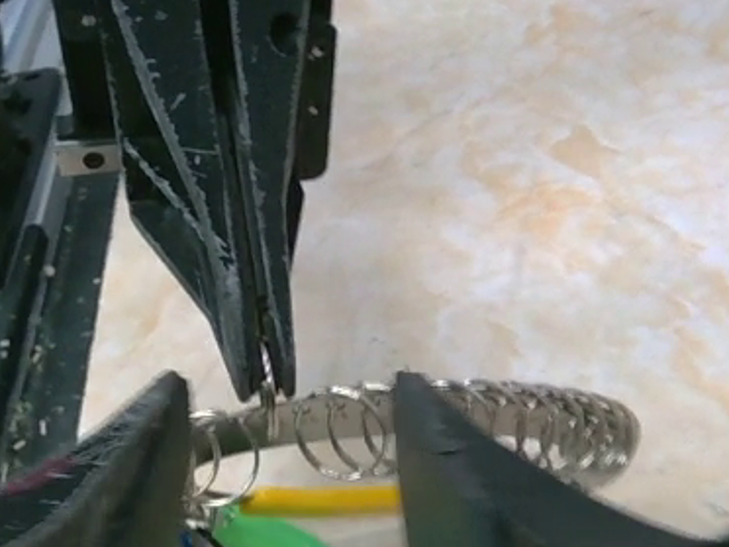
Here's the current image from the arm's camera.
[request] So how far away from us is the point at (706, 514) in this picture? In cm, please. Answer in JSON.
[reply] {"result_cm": 25.6}
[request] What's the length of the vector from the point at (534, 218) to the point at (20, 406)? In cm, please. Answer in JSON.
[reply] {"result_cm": 25.0}
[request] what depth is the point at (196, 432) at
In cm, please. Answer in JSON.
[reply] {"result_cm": 17.5}
